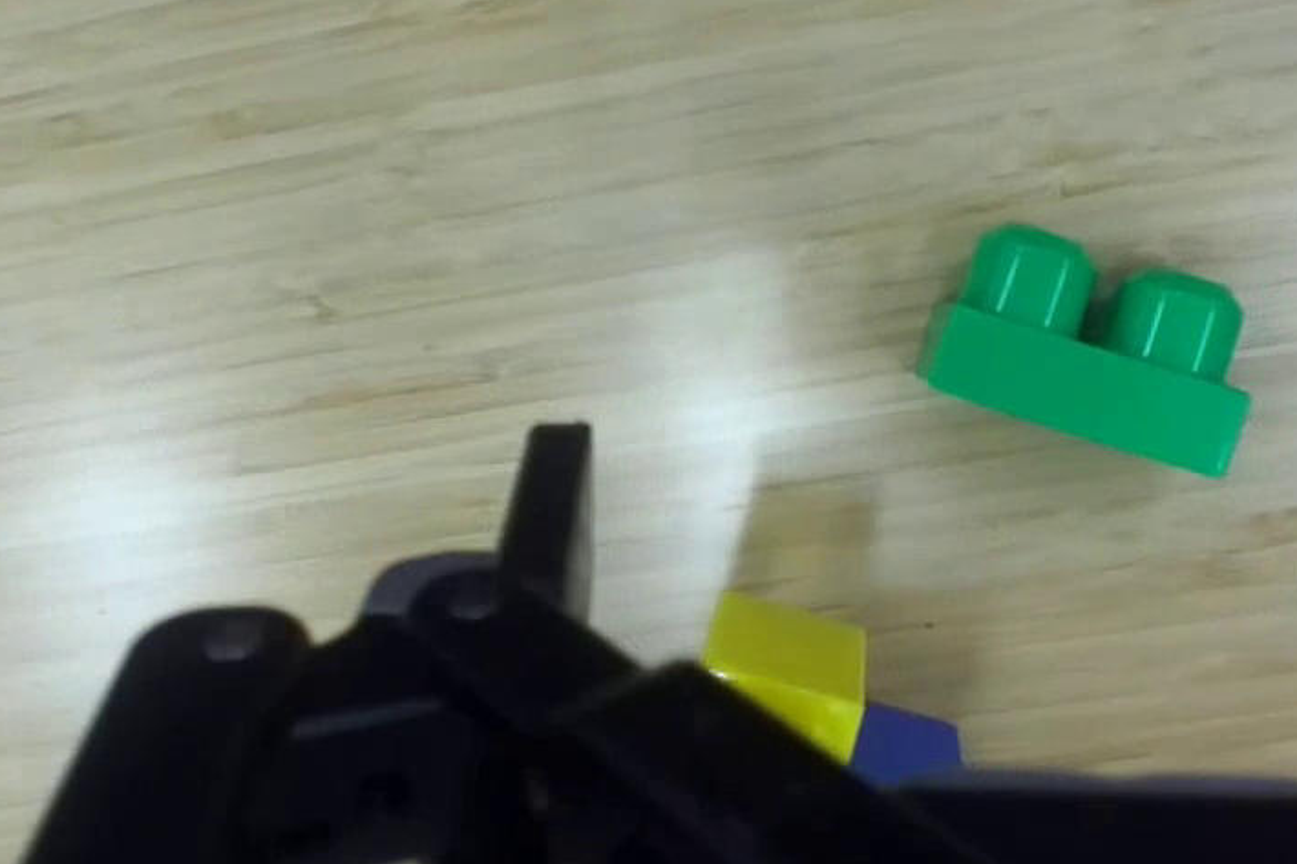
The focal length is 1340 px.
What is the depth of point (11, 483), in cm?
35.0
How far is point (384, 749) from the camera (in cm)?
11.1
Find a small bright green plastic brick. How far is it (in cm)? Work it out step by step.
Pixel: (1117, 373)
Endpoints: (954, 302), (1224, 383)
Size in pixels = √((1224 − 954)² + (383 − 302)²) = 282 px
Real size ≈ 6.2 cm
Depth = focal length × real size ÷ size in pixels = 1340 × 6.2 ÷ 282 = 29.5 cm
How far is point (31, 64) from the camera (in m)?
0.331
